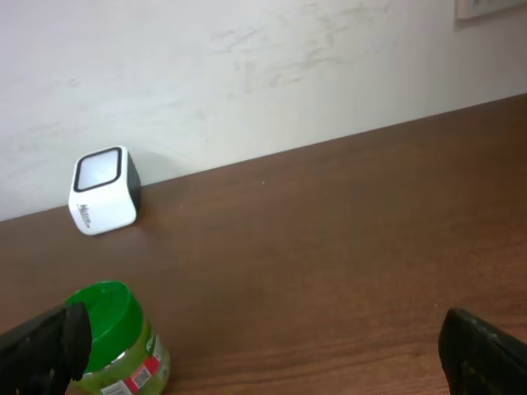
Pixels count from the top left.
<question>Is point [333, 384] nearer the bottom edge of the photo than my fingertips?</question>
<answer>yes</answer>
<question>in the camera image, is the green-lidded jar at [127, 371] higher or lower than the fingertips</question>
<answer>lower</answer>
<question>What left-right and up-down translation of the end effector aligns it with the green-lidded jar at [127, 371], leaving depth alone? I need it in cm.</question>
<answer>left: 8.2 centimetres / down: 12.4 centimetres</answer>
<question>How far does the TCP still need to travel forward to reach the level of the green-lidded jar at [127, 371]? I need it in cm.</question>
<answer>8.7 centimetres</answer>
